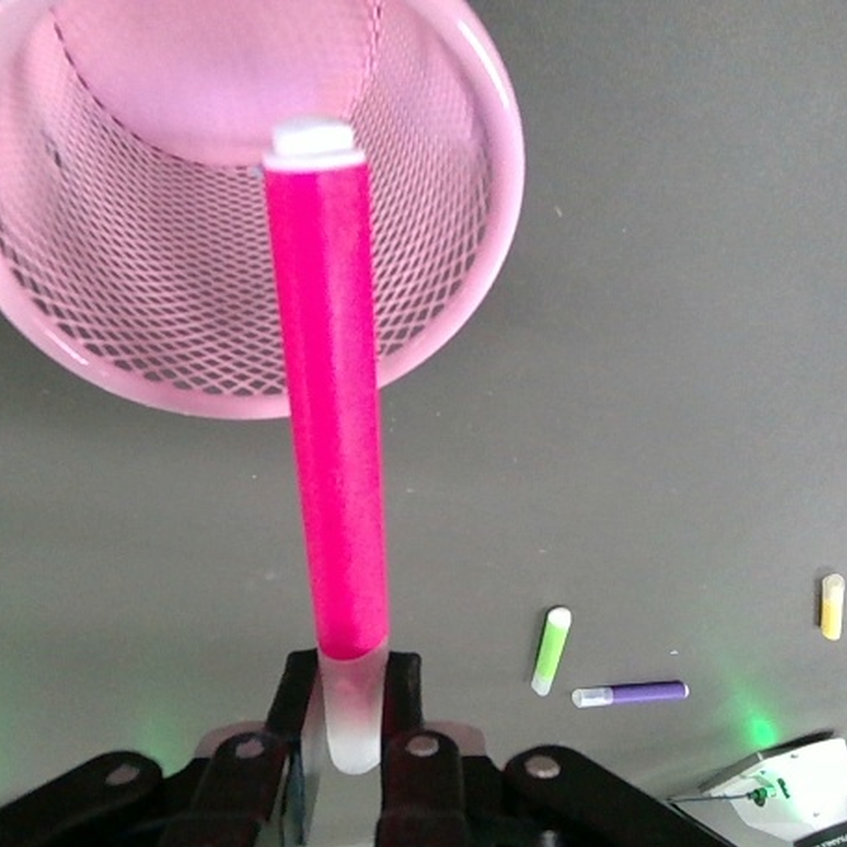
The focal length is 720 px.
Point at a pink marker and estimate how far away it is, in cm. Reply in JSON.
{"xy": [314, 166], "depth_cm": 9.1}
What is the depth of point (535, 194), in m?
0.24
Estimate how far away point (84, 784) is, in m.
0.11
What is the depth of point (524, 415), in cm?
32.3
